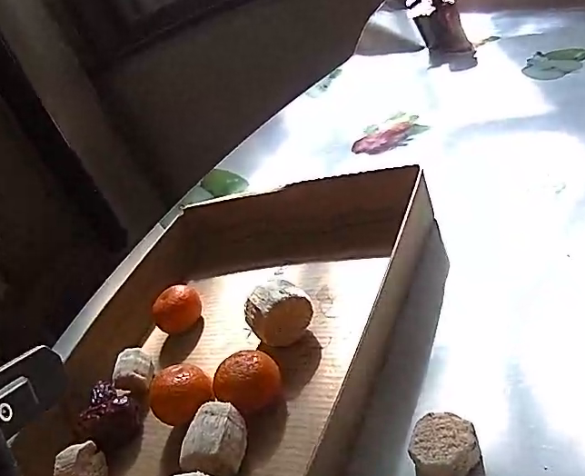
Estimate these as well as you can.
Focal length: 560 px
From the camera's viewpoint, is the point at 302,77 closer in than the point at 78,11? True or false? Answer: True
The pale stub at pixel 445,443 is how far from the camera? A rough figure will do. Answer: 19 cm
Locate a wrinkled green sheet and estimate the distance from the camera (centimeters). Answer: I can't spot any wrinkled green sheet.
